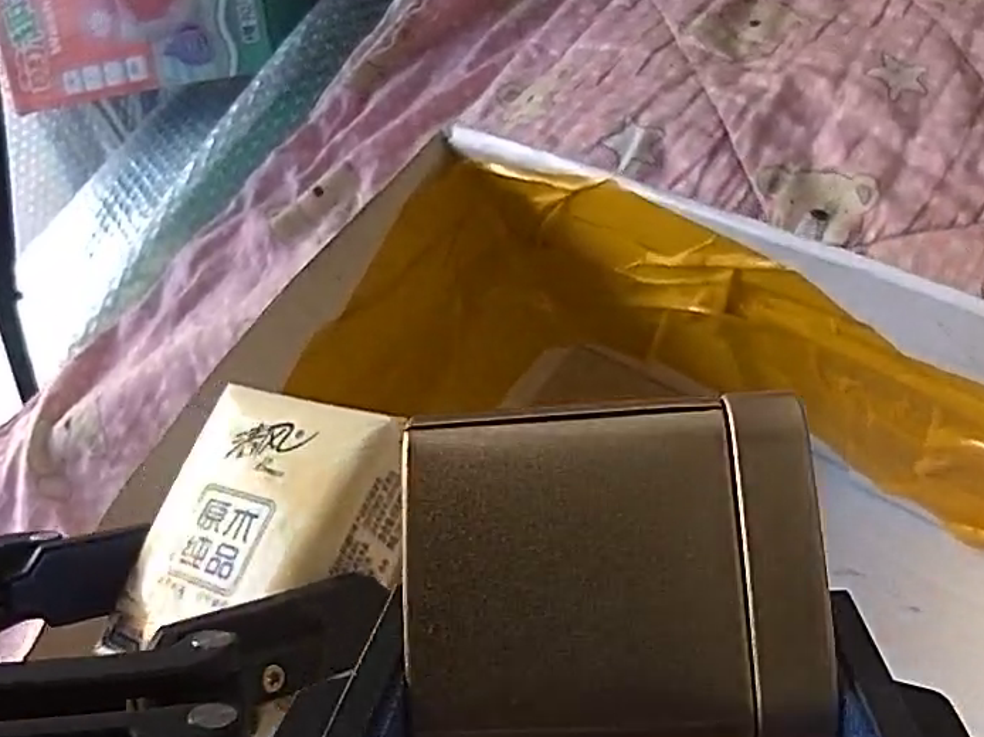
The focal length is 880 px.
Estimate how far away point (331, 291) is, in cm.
25.5
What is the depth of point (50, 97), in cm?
59.7
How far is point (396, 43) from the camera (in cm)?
49.7
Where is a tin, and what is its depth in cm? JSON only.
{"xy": [613, 580], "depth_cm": 10.0}
